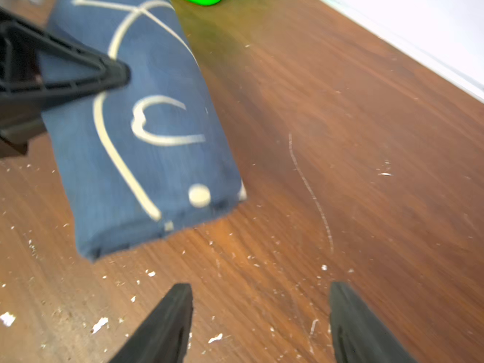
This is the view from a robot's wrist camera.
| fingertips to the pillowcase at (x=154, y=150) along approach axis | 3.2 inches |
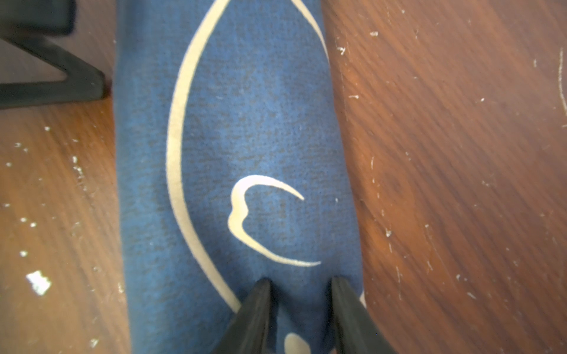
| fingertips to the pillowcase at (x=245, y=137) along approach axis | 1.0 inches |
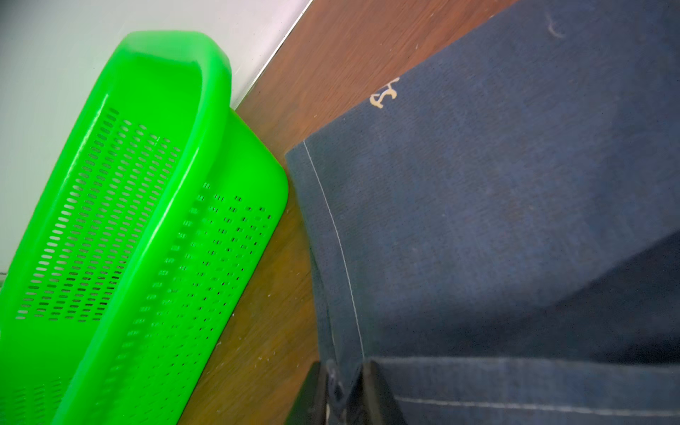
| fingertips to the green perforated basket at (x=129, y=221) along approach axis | 7.2 inches |
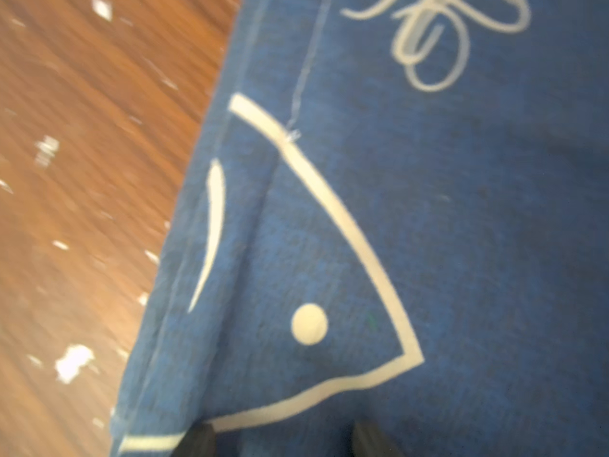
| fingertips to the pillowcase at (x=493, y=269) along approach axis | 0.8 inches |
